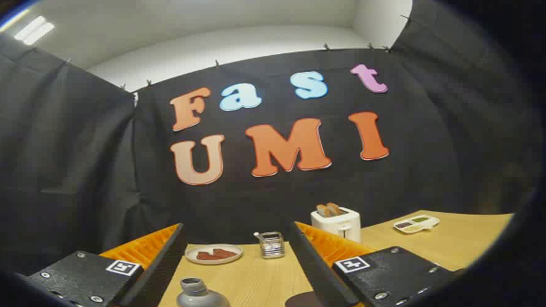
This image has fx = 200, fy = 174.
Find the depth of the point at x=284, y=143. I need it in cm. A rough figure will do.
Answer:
103 cm.
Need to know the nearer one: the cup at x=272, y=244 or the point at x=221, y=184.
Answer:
The cup at x=272, y=244.
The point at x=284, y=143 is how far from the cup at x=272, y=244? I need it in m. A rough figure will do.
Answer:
0.57 m.
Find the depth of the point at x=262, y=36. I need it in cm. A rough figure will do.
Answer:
148 cm.
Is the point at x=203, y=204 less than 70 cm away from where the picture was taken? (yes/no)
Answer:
No.
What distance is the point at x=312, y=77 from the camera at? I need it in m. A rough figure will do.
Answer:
1.11 m.
